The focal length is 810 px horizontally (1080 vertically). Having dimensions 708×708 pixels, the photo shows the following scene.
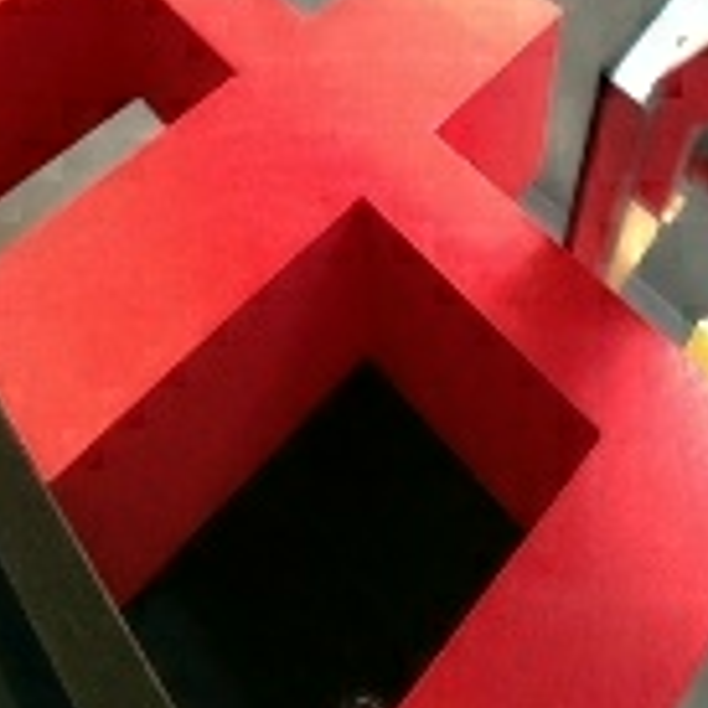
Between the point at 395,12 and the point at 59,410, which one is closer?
the point at 59,410

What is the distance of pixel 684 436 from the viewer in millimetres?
98

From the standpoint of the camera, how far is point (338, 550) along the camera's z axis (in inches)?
6.24

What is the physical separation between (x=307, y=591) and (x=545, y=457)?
2.19 inches

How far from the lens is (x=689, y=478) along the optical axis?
0.10 metres

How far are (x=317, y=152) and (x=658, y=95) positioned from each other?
0.05 meters

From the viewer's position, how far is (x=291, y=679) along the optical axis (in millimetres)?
134

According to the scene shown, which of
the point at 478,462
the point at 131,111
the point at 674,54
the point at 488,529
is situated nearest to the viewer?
the point at 674,54

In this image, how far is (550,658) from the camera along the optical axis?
0.285 ft

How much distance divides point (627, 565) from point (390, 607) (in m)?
0.07

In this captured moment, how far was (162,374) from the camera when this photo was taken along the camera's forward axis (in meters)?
0.11

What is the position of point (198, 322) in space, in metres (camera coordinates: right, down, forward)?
(-0.021, -0.003, 0.109)

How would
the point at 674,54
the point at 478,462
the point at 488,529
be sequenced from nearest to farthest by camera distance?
the point at 674,54
the point at 478,462
the point at 488,529

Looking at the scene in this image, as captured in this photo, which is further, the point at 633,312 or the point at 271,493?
the point at 271,493

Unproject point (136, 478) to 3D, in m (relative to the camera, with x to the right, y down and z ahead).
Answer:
(-0.029, 0.012, 0.111)

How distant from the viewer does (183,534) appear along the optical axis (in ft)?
0.41

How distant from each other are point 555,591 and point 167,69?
104mm

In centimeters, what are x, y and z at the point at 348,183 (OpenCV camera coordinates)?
(-0.1, -1.9, 12.0)

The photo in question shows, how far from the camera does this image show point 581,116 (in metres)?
0.55

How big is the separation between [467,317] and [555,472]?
20 millimetres

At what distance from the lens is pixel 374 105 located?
5.06 inches

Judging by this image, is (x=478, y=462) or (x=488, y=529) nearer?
(x=478, y=462)

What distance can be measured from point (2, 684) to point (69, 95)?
87mm
